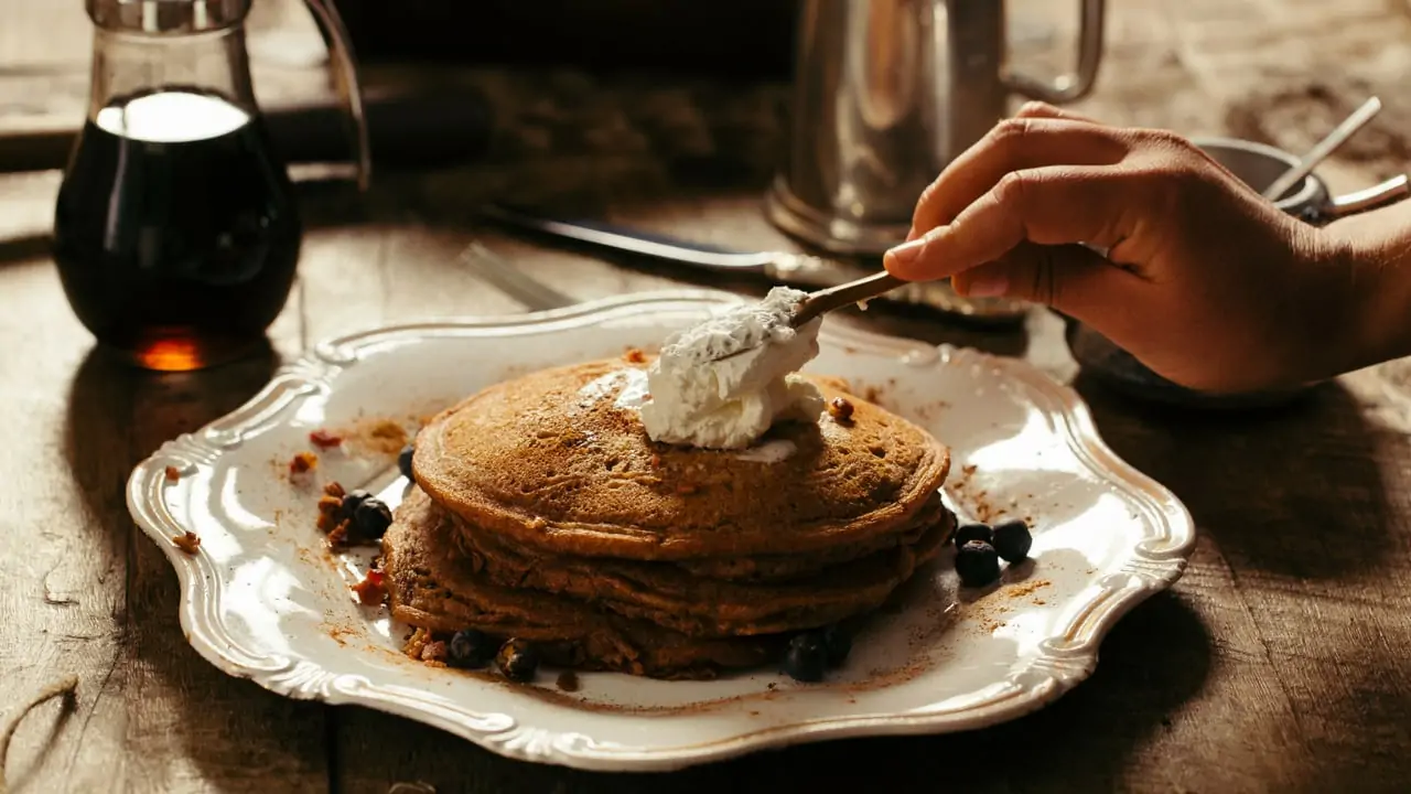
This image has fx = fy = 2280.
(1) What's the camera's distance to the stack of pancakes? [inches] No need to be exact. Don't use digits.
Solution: twenty-three inches
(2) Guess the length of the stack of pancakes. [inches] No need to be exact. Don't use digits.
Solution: six inches
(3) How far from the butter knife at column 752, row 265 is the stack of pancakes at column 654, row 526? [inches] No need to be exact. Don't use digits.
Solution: ten inches
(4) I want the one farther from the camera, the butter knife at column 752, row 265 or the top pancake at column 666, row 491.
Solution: the butter knife
